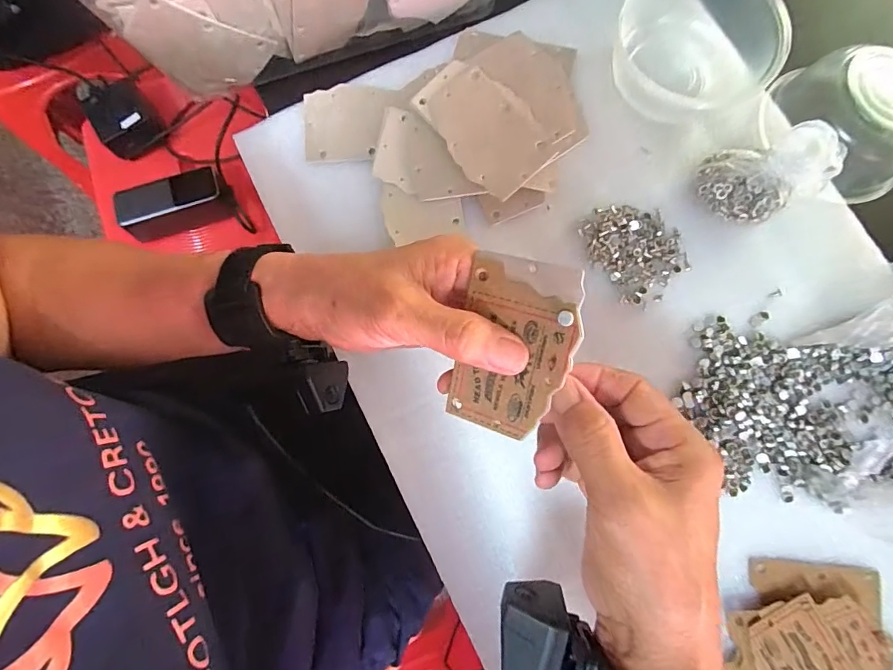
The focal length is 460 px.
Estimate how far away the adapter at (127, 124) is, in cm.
62.4
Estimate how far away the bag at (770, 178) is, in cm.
30.7
